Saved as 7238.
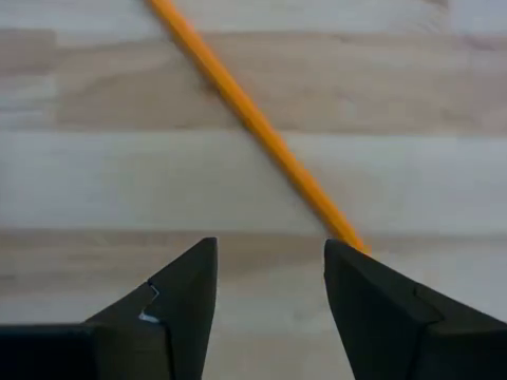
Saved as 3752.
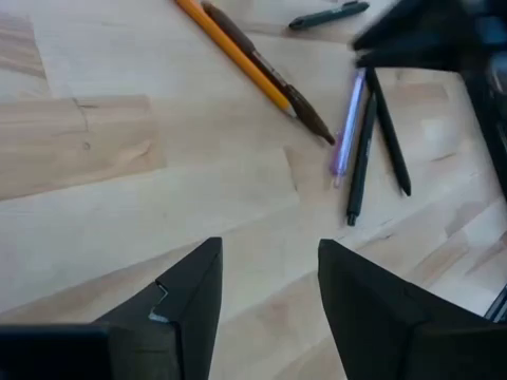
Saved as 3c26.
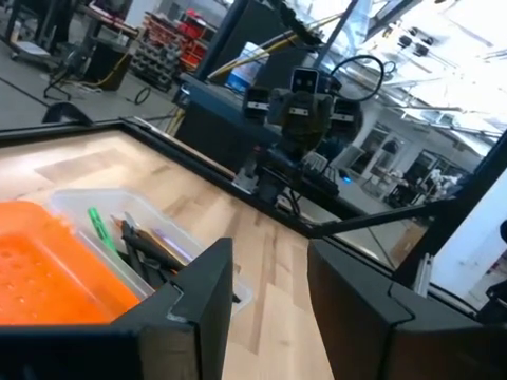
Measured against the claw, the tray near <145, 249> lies left.
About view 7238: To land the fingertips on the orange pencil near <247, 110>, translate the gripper 0.7 centimetres to the left, 3.9 centimetres up and 5.4 centimetres forward.
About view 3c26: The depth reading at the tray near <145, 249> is 38.1 centimetres.
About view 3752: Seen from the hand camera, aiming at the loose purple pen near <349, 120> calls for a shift up.
